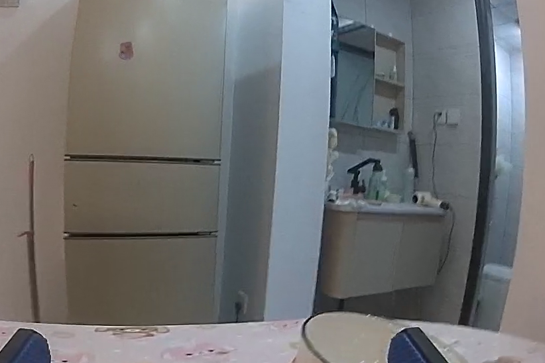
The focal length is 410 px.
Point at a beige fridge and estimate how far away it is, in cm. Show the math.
Position in the image: (141, 164)
Edges: (67, 126), (221, 131)
Apparent span = sqrt((221 - 67)**2 + (131 - 126)**2) = 154 px
Physical span ~ 51.1 cm
Distance from the camera = focal length * physical span / apparent span = 410 * 51.1 / 154 = 136.0 cm
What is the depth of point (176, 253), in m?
1.36
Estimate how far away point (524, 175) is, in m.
0.63
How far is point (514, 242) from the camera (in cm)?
290.9
